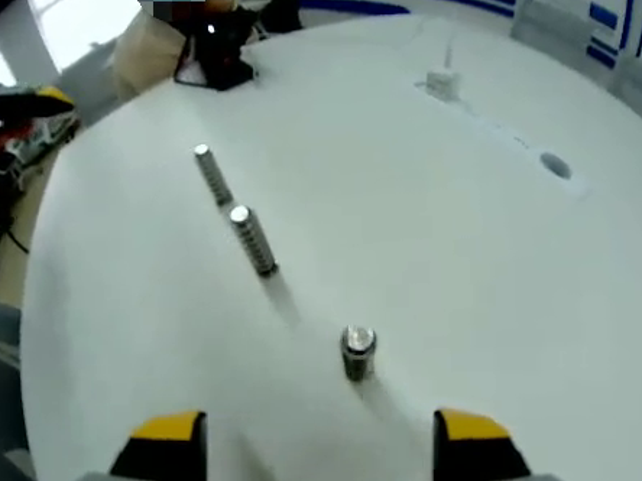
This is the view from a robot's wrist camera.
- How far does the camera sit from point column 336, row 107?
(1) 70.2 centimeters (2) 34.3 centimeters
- (2) 34.3 centimeters
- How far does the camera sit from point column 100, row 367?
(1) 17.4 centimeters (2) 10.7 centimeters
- (1) 17.4 centimeters
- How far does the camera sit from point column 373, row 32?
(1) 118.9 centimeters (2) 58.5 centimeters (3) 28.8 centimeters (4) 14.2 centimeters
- (2) 58.5 centimeters
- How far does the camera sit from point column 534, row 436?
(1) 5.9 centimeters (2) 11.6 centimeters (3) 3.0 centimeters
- (2) 11.6 centimeters
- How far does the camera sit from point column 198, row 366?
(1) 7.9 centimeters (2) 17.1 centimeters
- (2) 17.1 centimeters
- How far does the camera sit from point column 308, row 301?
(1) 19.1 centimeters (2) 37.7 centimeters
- (1) 19.1 centimeters
